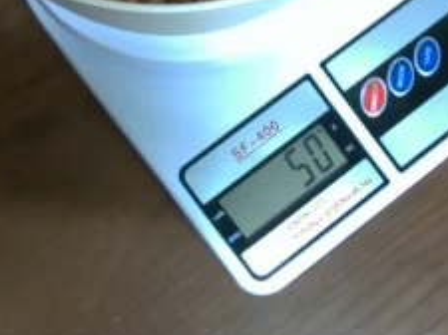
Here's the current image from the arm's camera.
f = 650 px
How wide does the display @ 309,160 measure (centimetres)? 2.0 centimetres.
